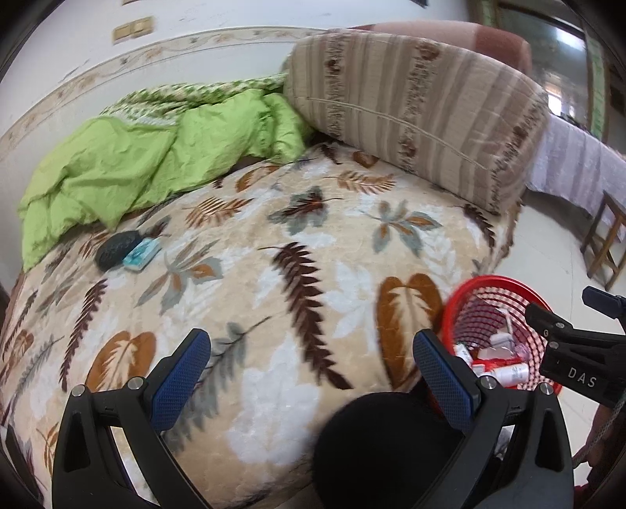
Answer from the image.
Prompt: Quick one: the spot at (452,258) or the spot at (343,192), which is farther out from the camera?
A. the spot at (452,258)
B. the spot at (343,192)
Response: B

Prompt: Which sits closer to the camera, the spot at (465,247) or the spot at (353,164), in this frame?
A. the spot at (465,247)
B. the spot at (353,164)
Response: A

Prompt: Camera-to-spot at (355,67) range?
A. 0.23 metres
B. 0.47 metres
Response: B

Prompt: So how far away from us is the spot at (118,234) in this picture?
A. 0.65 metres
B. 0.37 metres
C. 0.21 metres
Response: B

